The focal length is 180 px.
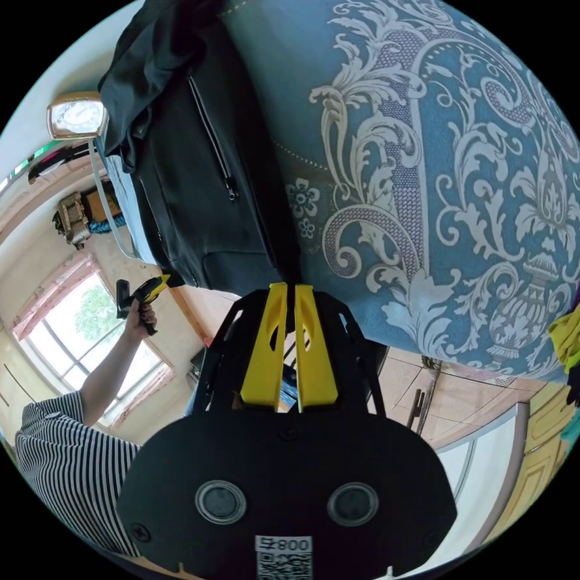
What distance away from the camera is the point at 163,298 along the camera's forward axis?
12.265 feet

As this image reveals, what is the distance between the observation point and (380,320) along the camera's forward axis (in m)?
0.232

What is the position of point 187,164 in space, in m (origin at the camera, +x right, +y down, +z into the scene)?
(-0.206, -0.252, 0.284)

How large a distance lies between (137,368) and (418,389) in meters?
5.829

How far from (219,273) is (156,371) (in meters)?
5.438

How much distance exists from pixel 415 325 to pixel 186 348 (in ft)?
17.505

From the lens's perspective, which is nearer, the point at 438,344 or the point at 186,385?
the point at 438,344

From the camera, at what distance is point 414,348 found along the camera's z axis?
0.216m

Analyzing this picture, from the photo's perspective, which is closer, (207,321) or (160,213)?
(160,213)

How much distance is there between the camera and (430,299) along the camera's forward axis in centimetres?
17.3

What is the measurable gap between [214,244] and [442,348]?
44.0cm

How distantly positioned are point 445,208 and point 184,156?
0.433 meters

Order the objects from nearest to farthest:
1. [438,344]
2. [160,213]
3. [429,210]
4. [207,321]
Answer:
[429,210] → [438,344] → [160,213] → [207,321]

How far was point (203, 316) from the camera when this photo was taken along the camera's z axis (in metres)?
3.884

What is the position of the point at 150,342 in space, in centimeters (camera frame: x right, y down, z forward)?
(-343.2, 129.2, 362.2)

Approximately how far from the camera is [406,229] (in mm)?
159

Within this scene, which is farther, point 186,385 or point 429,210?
point 186,385

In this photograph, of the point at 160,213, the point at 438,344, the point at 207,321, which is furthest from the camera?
the point at 207,321

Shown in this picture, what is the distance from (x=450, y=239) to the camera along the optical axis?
0.434 feet

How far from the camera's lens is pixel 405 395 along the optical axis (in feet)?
4.323

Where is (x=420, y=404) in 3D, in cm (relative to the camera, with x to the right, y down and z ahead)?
(107.1, 93.2, 109.3)

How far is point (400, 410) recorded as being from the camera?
144.6 centimetres

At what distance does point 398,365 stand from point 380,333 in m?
1.307
